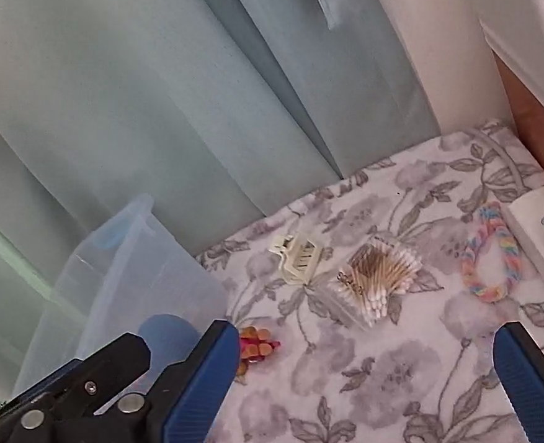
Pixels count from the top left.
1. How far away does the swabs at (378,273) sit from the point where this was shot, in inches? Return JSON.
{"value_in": 11.9}
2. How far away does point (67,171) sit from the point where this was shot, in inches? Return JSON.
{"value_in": 17.1}
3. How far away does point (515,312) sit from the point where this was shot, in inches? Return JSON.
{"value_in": 8.8}
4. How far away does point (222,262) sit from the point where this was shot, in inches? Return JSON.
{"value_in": 20.7}
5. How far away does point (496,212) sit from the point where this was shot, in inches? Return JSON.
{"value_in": 11.0}
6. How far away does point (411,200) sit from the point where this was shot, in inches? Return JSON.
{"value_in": 14.4}
